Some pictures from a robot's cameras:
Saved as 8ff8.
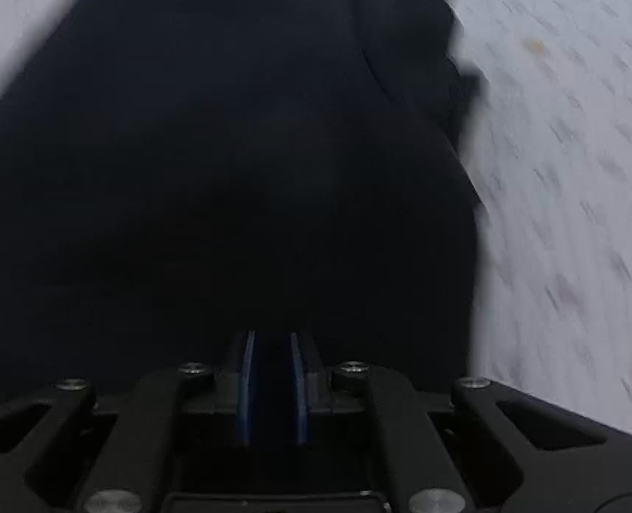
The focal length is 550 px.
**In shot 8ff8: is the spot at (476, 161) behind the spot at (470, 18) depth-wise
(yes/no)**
no

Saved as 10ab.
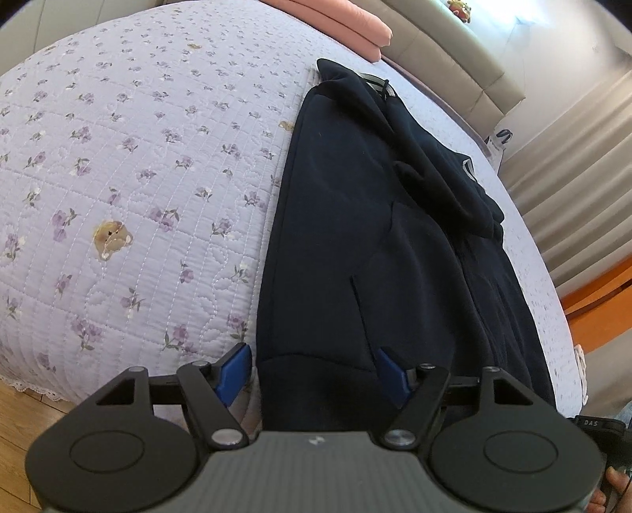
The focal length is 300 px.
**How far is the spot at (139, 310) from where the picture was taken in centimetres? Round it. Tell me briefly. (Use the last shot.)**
Depth: 13 cm.

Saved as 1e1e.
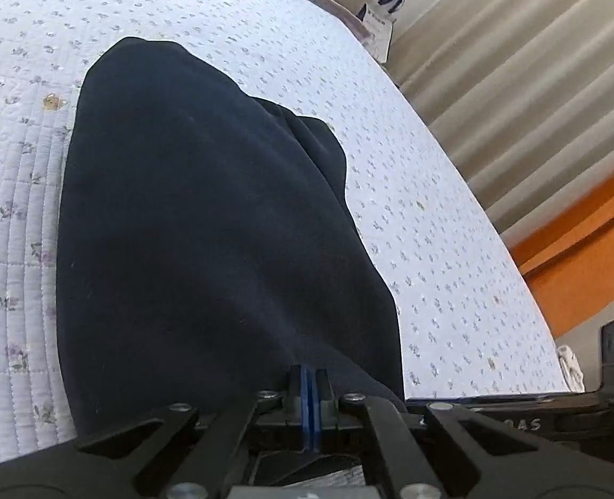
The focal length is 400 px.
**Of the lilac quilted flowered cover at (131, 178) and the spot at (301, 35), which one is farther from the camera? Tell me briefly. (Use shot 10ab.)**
My answer is the spot at (301, 35).

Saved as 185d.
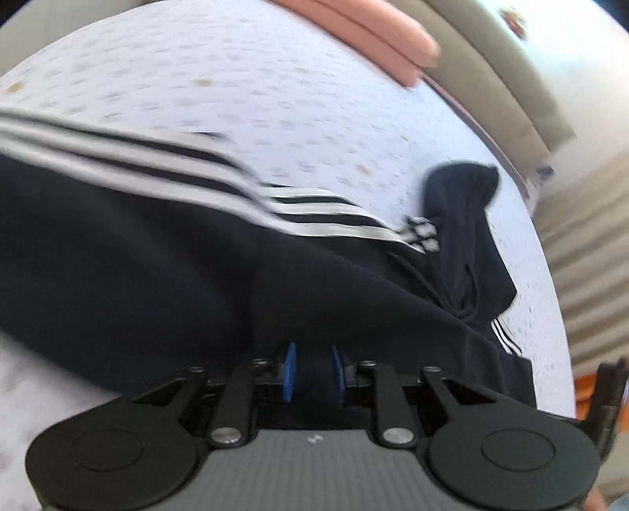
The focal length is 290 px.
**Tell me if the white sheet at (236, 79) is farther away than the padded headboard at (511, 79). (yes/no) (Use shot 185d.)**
no

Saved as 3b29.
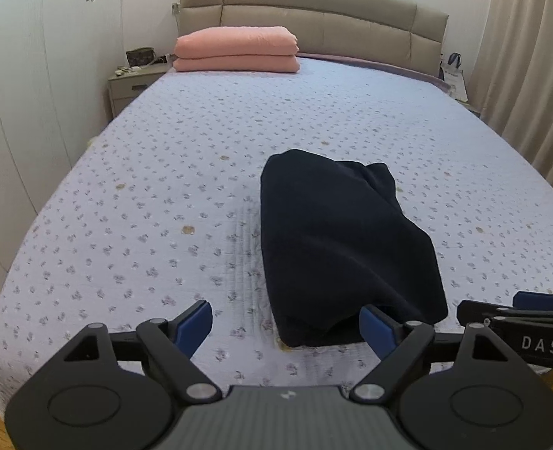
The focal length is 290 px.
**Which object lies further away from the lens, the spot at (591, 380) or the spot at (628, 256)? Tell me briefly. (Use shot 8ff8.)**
My answer is the spot at (628, 256).

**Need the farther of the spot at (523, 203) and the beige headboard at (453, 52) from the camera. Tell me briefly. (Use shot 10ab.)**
I think the spot at (523, 203).

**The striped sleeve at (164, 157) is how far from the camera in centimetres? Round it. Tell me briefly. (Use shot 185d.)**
18 cm.

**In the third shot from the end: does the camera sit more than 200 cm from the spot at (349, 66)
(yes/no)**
no

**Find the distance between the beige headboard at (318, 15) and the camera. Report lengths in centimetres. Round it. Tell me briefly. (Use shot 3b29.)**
It's 156 cm away.

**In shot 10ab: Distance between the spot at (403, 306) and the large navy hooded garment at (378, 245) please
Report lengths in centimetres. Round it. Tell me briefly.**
5 cm

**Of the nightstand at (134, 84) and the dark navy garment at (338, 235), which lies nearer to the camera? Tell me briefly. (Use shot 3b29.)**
the dark navy garment

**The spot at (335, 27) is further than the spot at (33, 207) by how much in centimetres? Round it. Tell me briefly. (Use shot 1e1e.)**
Around 121 cm deeper.

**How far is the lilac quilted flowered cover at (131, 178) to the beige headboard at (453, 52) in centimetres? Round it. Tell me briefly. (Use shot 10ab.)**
Estimated: 216 cm.

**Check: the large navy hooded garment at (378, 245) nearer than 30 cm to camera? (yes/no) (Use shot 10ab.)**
yes

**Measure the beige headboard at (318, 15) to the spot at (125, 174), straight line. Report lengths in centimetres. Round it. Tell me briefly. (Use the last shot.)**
Straight line: 174 cm.

